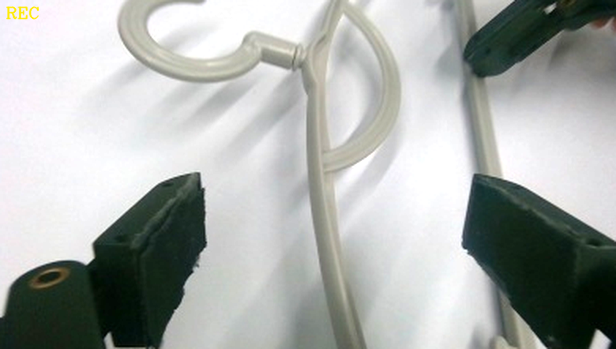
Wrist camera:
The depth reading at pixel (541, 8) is 16 cm.
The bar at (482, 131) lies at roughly 19 cm from the camera.
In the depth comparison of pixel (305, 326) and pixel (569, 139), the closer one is pixel (305, 326).
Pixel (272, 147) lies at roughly 18 cm from the camera.
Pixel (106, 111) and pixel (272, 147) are 9 cm apart.
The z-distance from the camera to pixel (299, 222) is 16 cm.
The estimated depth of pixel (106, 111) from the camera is 19 cm.
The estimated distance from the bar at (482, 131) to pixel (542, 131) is 4 cm.
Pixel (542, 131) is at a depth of 19 cm.
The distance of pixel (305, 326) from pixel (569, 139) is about 18 cm.
